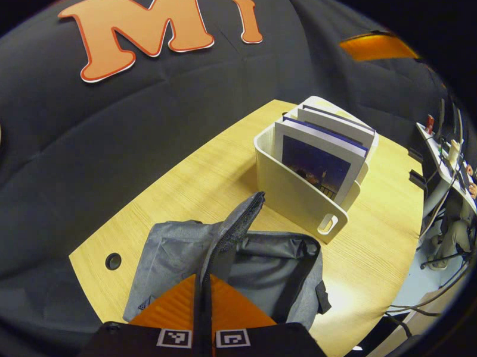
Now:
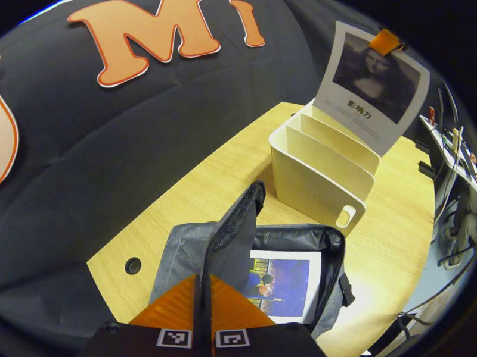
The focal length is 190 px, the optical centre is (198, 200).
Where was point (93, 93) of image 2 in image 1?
[75, 88]
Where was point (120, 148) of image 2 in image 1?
[102, 144]
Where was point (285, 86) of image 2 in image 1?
[279, 83]
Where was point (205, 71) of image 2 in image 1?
[195, 67]
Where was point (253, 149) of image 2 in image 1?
[239, 146]
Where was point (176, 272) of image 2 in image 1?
[156, 271]
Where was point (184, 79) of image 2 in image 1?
[172, 74]
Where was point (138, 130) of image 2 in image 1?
[120, 125]
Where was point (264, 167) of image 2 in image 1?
[249, 167]
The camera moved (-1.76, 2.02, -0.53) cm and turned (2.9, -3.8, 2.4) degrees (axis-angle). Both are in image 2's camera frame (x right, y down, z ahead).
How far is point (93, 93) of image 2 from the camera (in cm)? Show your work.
In image 1: (75, 88)
Lens distortion: too large to triangulate
Depth by eye ≈ 27.6 cm
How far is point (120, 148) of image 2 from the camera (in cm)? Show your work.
In image 1: (102, 144)
Lens distortion: too large to triangulate
Depth by eye ≈ 40.6 cm
